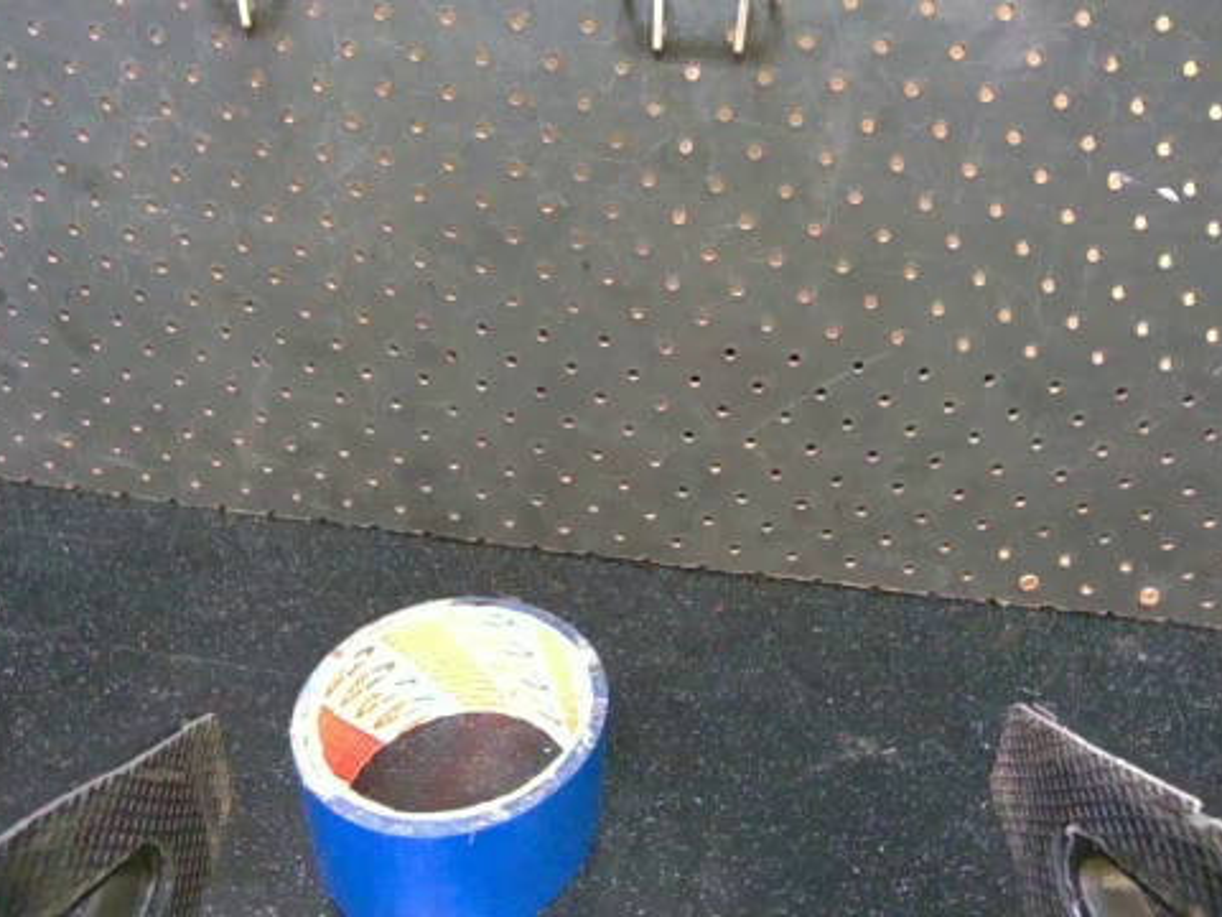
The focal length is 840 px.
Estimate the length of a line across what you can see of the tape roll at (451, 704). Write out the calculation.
Physical size ≈ 8.4 cm
Edge pixels: (296, 757), (602, 757)
Size in the image = 602 - 296 = 306 px
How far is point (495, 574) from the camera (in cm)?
37.4
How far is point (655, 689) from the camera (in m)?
0.318
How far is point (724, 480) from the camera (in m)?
0.361
